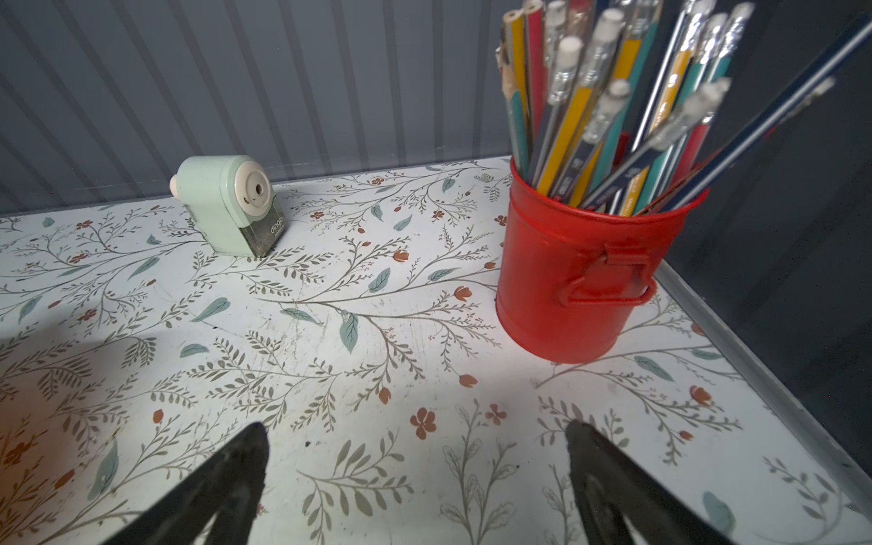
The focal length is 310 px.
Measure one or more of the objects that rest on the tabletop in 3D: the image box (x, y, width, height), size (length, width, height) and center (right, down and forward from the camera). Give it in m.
- red metal bucket: [496, 164, 210, 200]; [0.085, 0.030, 0.111]; [0.080, 0.012, 0.188] m

